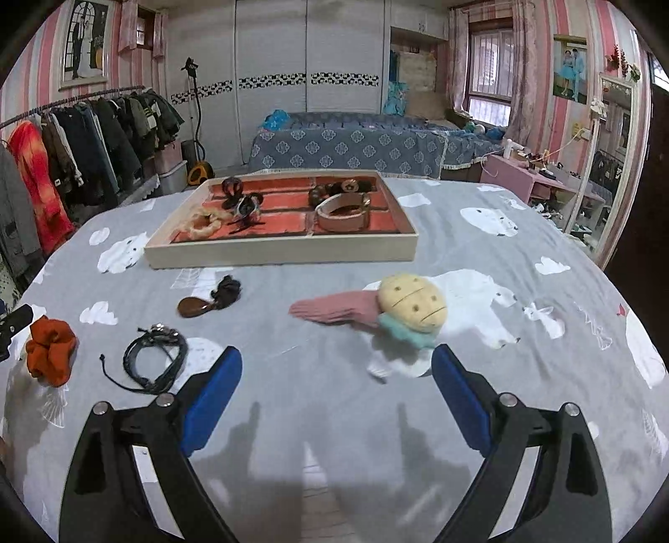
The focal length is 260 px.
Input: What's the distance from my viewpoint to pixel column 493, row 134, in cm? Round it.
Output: Roughly 211 cm.
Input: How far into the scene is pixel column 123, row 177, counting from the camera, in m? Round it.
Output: Its depth is about 1.34 m.
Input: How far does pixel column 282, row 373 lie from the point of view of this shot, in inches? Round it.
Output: Depth: 7 in.
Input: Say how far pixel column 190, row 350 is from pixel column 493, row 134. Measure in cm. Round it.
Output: Roughly 311 cm.
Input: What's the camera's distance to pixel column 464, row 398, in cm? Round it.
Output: Pixel column 464, row 398 sits about 7 cm away.
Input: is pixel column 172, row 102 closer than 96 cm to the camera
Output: No
